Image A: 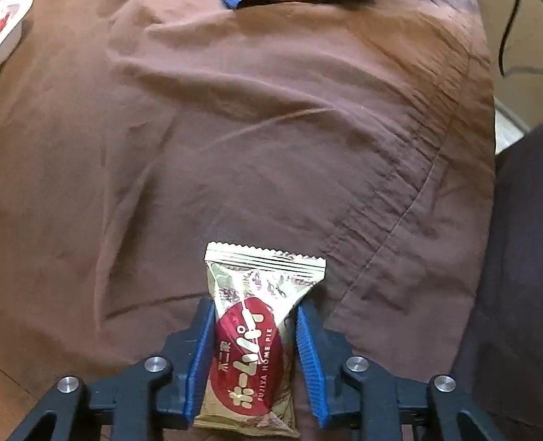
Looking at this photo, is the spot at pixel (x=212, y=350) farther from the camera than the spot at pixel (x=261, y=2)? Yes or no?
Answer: no
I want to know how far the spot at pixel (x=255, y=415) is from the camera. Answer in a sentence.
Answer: Looking through the camera, the spot at pixel (x=255, y=415) is about 0.100 m away.
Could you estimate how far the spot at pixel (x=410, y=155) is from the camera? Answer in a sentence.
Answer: The depth at the spot at pixel (x=410, y=155) is 0.144 m.
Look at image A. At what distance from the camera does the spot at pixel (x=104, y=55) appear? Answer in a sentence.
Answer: Looking through the camera, the spot at pixel (x=104, y=55) is about 0.143 m away.
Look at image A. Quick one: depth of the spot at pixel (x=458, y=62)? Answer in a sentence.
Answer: Measured from the camera, the spot at pixel (x=458, y=62) is 0.169 m away.
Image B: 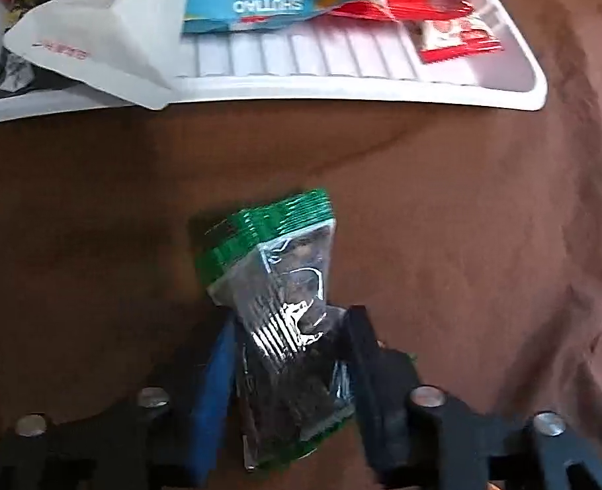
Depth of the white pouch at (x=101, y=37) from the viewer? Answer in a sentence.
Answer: Judging by eye, the white pouch at (x=101, y=37) is 0.093 m from the camera.
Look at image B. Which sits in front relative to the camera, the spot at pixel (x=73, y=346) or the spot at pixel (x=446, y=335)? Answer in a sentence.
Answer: When the spot at pixel (x=73, y=346) and the spot at pixel (x=446, y=335) are compared by distance to the camera, the closer is the spot at pixel (x=73, y=346).
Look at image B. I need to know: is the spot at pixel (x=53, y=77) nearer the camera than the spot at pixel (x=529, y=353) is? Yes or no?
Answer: yes
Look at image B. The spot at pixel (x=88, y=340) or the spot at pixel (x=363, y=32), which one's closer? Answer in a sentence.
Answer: Comparing the spot at pixel (x=363, y=32) with the spot at pixel (x=88, y=340), the nearer to the camera is the spot at pixel (x=88, y=340).
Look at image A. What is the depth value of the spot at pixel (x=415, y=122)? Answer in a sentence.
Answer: The camera sees the spot at pixel (x=415, y=122) at a depth of 0.150 m.
